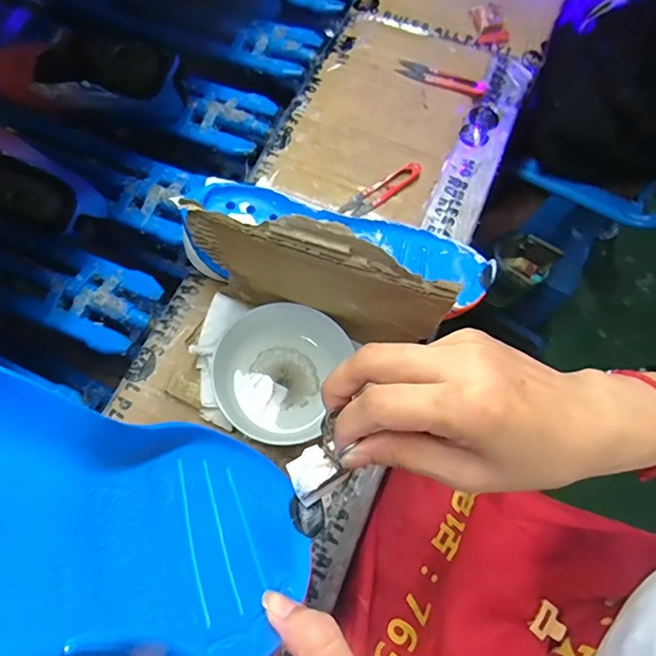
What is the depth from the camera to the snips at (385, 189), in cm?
52.2
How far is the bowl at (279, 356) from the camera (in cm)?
40.7
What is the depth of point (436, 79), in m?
0.587
